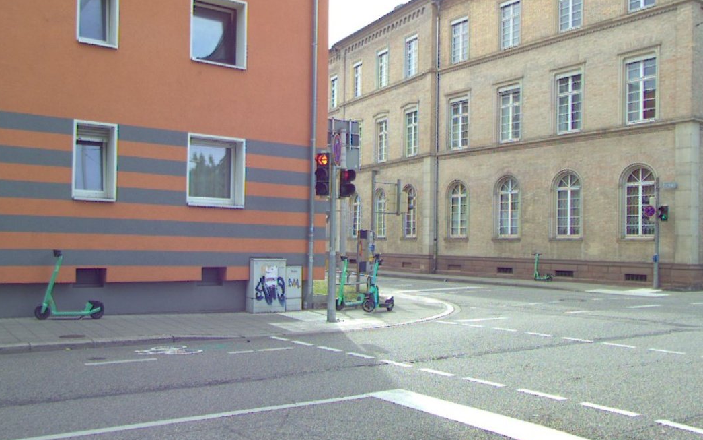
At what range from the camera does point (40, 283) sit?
36.3 ft

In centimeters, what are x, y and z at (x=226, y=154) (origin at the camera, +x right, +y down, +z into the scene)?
(-265, -132, 1375)

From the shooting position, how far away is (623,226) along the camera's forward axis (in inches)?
1104

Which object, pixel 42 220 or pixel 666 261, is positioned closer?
pixel 42 220

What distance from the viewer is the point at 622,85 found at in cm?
2796

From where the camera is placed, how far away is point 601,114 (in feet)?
92.9

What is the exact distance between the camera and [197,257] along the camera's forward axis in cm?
1283

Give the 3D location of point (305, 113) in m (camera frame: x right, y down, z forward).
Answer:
(-1.04, -2.23, 14.55)

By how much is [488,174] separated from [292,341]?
24575mm

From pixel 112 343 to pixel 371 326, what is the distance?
14.7 ft

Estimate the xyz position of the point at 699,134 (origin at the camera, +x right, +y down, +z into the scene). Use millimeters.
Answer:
(12641, -3003, 26493)

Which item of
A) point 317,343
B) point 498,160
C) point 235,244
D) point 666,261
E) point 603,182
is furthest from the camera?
point 498,160

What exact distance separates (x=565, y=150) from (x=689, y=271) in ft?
22.1

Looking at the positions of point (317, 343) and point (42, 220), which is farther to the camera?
point (42, 220)

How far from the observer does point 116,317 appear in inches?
419

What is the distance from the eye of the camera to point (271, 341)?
9668 millimetres

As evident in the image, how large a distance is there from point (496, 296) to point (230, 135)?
8791 mm

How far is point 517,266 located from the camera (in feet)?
102

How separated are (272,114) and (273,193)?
1609mm

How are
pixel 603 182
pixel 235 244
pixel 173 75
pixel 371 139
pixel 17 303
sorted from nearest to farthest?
1. pixel 17 303
2. pixel 173 75
3. pixel 235 244
4. pixel 603 182
5. pixel 371 139

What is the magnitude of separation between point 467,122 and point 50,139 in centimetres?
2518

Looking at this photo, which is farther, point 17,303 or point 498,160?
point 498,160

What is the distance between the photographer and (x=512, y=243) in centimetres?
3128
